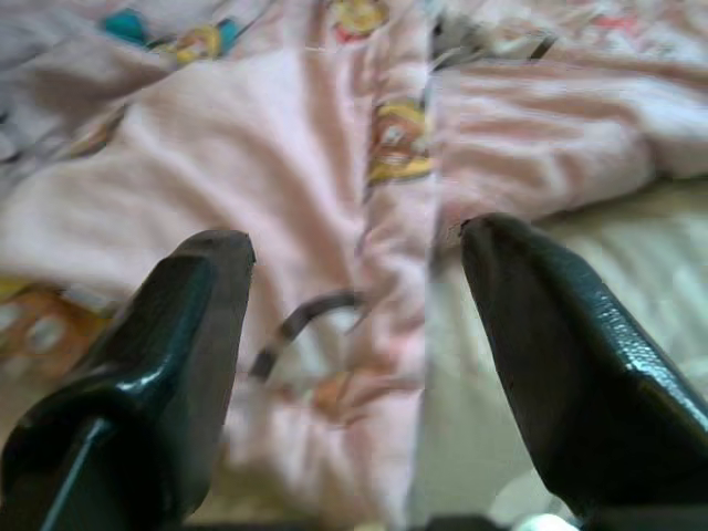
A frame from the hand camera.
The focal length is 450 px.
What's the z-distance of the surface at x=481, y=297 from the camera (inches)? 3.8 in
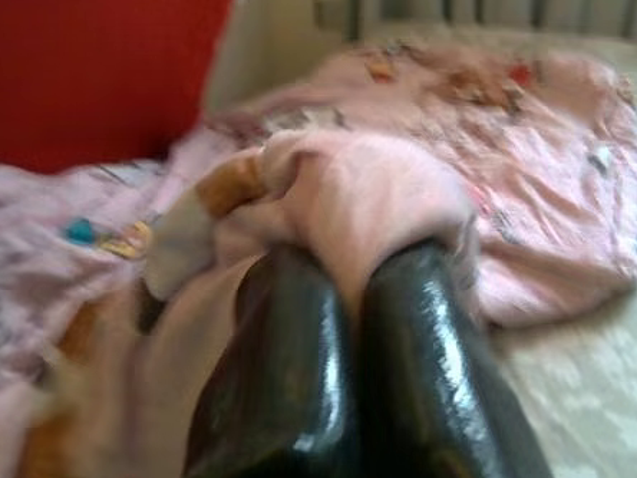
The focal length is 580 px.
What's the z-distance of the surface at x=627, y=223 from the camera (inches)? 29.1 in
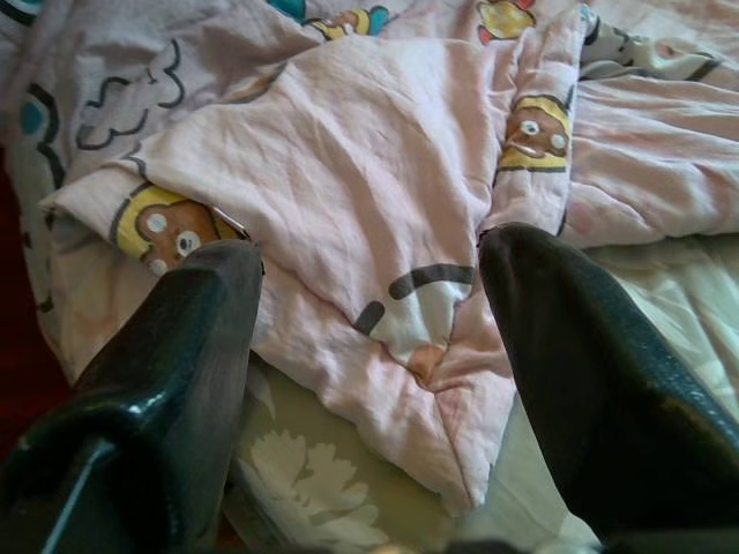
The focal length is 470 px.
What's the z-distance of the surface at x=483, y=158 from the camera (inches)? 11.5 in
